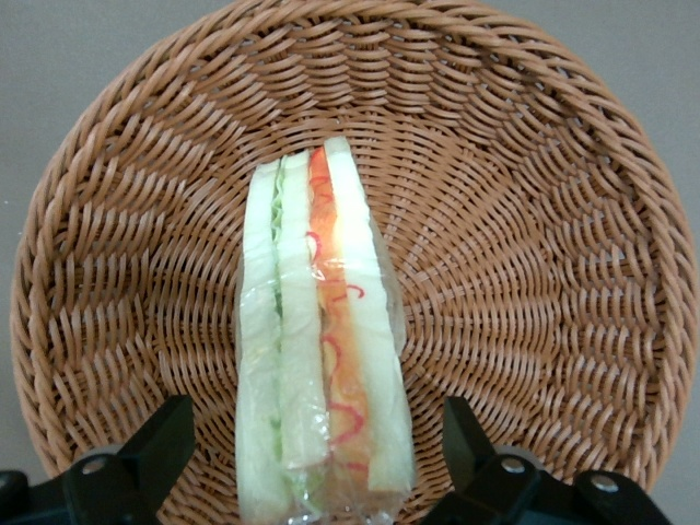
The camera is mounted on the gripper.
Question: Is more or less of the woven basket at pixel [525, 242] found on the photo's right half than on its left half? Format: JSON
Answer: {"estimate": "more"}

Question: Placing a thin print of this photo face up on a lightbox and looking down, which side would the woven basket at pixel [525, 242] appear on: left or right? Format: JSON
Answer: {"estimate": "right"}

